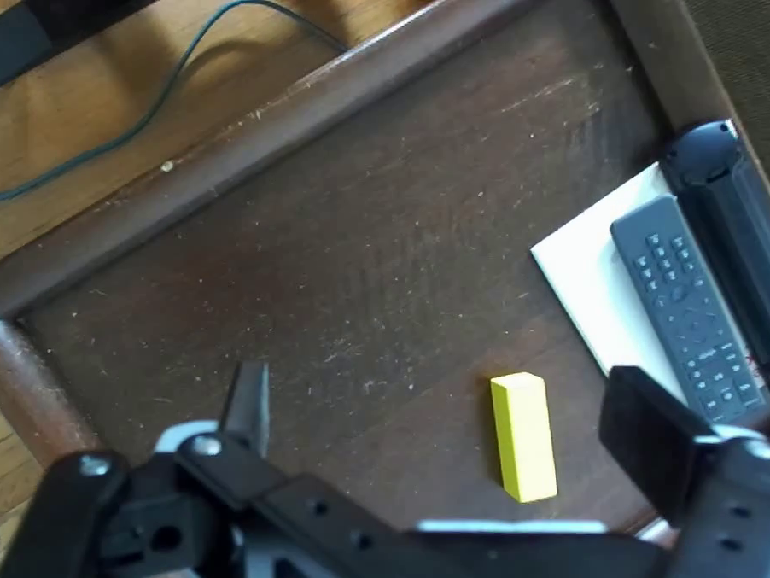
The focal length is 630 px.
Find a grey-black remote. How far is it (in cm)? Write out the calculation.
Position in the image: (685, 308)
Endpoints: (655, 330), (723, 298)
Span in the image = sqrt((723 - 655)^2 + (330 - 298)^2) = 75 px
Physical span: about 4.9 cm
Distance from the camera = focal length * physical span / span in the image = 630 * 4.9 / 75 = 41.2 cm
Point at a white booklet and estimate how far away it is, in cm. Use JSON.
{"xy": [604, 273], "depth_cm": 44.2}
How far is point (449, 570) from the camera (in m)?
0.076
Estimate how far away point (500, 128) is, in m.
0.426
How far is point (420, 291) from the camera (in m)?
0.427
